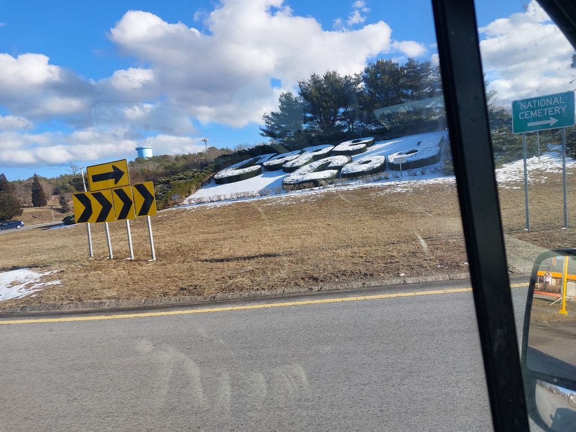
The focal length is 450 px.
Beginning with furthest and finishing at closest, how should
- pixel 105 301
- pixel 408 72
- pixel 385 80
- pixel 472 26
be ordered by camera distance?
pixel 105 301 → pixel 385 80 → pixel 408 72 → pixel 472 26

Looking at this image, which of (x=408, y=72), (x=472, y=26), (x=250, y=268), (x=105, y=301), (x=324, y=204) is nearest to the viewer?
(x=472, y=26)

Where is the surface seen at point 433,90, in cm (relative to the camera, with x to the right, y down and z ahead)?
(63, -54, 192)

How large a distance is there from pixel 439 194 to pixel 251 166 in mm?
15766

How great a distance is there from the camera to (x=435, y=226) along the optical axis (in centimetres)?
1219

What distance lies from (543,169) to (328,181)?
21.9 metres

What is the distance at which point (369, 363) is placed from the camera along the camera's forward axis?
3994 millimetres

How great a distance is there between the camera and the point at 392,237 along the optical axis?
438 inches

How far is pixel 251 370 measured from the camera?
4.07m

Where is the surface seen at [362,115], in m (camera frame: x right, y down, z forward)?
(1.03, -1.40, 6.18)

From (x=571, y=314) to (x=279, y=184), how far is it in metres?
23.9

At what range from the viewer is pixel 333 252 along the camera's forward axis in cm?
1001

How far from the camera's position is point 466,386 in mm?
3459

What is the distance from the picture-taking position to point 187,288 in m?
7.79

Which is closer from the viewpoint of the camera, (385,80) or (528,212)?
(528,212)

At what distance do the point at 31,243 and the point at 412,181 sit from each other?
58.3 feet

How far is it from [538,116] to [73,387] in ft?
13.6

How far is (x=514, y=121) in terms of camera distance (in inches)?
70.1

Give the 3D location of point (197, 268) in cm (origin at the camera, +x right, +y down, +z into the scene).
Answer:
(-198, 113, 973)

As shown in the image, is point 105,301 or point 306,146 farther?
point 306,146

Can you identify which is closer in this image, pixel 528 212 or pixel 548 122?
pixel 548 122

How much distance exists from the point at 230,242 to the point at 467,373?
1040 cm

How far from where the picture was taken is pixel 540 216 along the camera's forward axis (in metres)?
2.96
